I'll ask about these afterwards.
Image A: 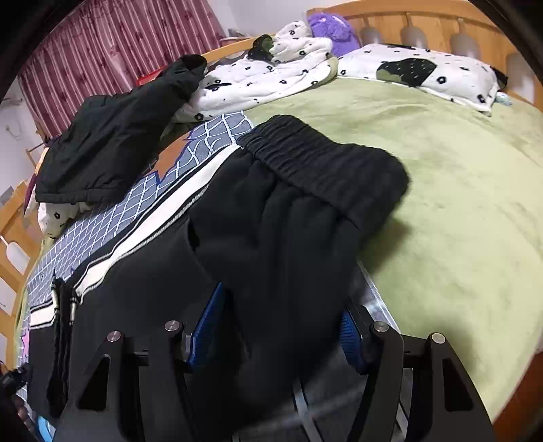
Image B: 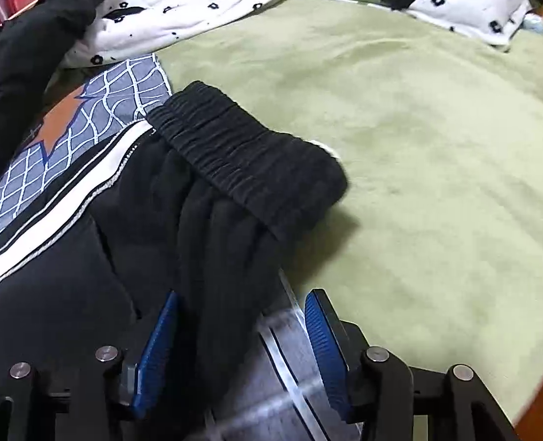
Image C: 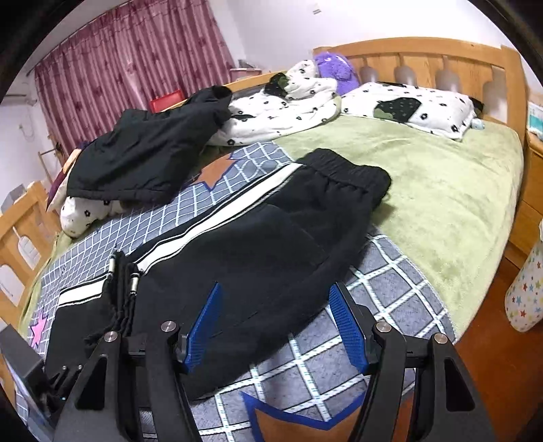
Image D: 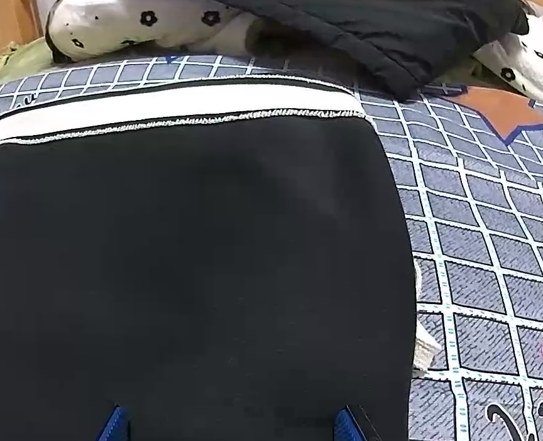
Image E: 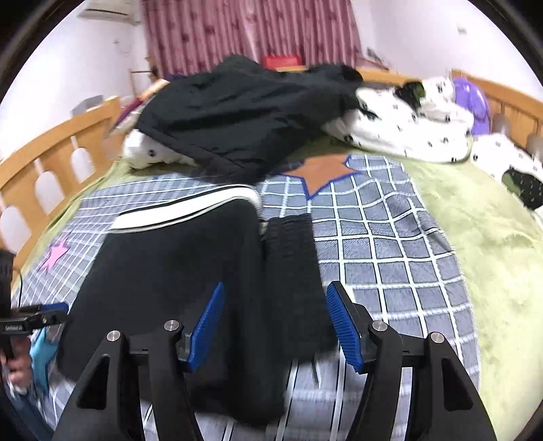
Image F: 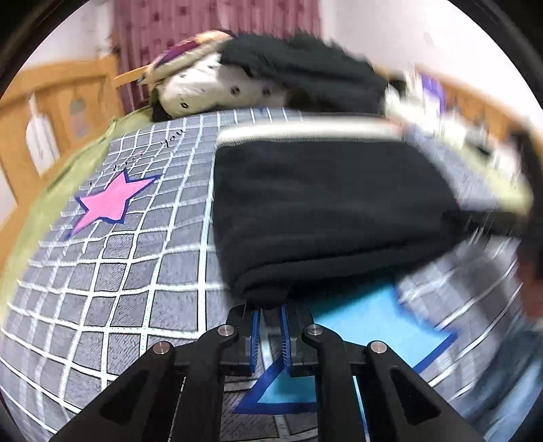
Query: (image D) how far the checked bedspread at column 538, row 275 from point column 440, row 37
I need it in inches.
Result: 12 in
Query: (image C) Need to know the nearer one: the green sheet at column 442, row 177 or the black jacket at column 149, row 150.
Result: The green sheet
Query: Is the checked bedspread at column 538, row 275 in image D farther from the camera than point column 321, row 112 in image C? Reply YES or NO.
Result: NO
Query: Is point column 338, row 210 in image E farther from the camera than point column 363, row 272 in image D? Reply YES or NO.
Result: YES
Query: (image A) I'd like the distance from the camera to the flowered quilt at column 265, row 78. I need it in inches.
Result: 22 in
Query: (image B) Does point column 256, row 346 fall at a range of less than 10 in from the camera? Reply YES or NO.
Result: YES
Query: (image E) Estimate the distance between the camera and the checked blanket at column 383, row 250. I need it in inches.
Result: 10 in
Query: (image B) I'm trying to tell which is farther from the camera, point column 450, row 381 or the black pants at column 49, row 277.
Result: The black pants at column 49, row 277
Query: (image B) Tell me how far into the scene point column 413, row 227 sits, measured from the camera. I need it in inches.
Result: 7 in
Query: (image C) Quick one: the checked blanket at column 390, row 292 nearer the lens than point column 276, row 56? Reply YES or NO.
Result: YES
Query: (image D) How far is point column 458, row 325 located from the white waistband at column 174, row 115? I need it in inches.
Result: 8 in
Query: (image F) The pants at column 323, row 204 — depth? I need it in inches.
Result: 6 in
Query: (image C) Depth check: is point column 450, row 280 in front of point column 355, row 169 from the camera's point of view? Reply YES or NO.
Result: YES
